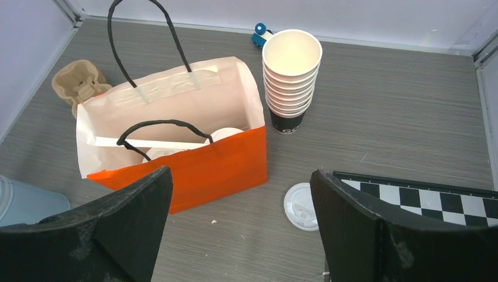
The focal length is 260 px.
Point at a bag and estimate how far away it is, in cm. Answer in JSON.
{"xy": [202, 93], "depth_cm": 38.4}
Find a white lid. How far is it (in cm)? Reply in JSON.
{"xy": [298, 201], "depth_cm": 49.9}
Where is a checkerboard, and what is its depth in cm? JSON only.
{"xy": [457, 205], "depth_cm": 45.8}
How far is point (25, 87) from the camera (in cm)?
70.7
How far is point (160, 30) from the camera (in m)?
0.755
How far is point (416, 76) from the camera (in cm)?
60.7
